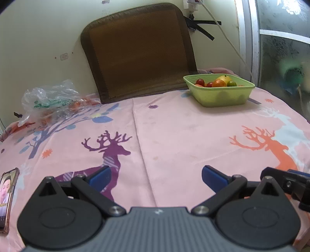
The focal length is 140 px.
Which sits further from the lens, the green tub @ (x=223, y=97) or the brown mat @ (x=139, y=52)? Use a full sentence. Looking at the brown mat @ (x=139, y=52) and the green tub @ (x=223, y=97), the one further back is the brown mat.
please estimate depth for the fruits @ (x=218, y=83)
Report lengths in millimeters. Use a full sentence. In this image, the depth of the fruits @ (x=218, y=83) is roughly 299 mm.
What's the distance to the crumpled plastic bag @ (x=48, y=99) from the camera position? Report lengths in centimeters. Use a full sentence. The crumpled plastic bag @ (x=48, y=99) appears at a camera distance of 37.0 cm.
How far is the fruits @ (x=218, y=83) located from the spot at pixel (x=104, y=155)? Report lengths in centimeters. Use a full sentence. A straight line from the fruits @ (x=218, y=83) to the spot at pixel (x=104, y=155) would be 28.5 cm long.
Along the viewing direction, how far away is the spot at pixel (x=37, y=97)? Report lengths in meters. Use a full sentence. The distance between the lens and the spot at pixel (x=37, y=97) is 0.333 m.
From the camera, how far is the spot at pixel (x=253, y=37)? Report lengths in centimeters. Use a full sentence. The z-distance from the camera to the spot at pixel (x=253, y=37) is 42.8 cm.
